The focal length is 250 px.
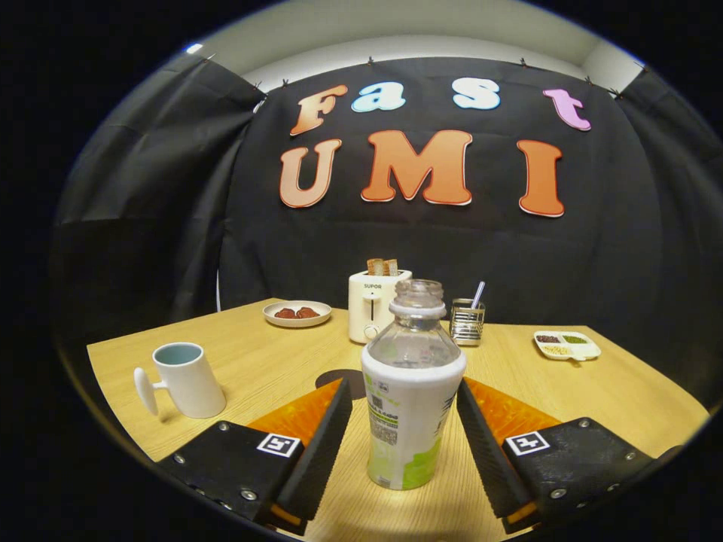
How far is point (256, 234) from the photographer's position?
3.272 feet

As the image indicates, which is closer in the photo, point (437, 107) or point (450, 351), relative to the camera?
point (450, 351)

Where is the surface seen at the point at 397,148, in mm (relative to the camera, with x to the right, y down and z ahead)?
(98, -458, 707)

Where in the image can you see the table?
(617, 392)

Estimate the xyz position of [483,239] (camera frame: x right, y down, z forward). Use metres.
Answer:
(0.343, -0.106, 0.635)

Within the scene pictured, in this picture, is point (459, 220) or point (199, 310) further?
point (199, 310)

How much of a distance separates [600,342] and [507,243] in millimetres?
415

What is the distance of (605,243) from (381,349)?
0.83m

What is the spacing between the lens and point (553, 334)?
1.429 ft

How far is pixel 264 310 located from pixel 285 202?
50.2cm

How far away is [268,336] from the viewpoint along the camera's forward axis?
52.6 cm

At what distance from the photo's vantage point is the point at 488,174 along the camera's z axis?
612 millimetres

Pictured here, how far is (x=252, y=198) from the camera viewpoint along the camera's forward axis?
39.18 inches

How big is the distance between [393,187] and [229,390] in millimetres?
719

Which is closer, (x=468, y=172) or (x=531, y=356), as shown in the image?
(x=531, y=356)

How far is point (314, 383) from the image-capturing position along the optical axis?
0.34 m

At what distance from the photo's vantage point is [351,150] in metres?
0.78

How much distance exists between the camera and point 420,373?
0.10 m
